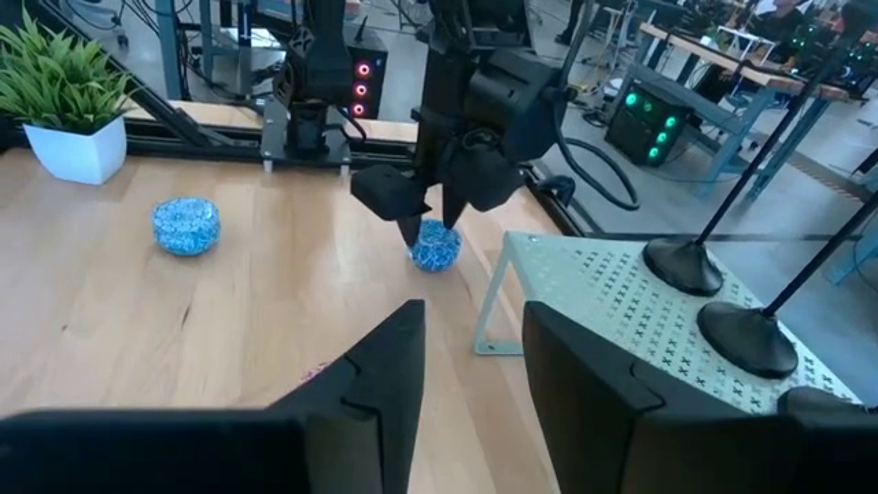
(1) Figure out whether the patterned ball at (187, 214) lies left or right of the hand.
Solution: I'd say left.
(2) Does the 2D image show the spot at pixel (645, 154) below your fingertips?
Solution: No.
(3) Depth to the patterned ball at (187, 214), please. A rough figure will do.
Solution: Somewhere near 454 mm.
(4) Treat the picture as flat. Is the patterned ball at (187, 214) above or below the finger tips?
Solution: The patterned ball at (187, 214) appears above the finger tips in the picture.
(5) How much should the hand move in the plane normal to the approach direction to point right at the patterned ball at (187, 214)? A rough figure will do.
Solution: Shift 267 mm left and 76 mm down.
